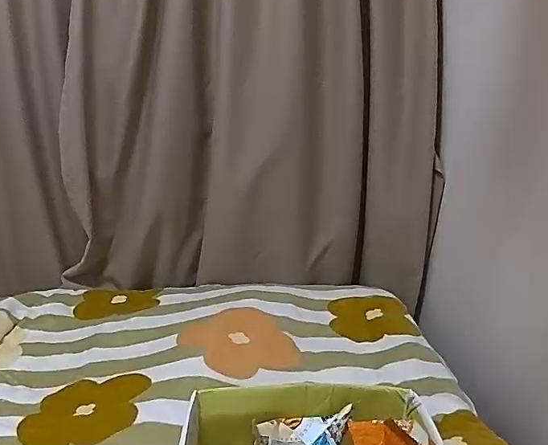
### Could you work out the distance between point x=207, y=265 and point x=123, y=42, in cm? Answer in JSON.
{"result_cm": 76}

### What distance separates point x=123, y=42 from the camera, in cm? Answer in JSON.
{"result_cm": 135}

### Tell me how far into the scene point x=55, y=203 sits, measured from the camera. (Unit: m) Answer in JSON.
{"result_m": 1.53}

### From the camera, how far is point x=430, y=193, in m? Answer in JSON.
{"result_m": 1.56}

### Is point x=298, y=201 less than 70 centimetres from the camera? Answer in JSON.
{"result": false}

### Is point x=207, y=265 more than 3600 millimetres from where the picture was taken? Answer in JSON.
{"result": false}

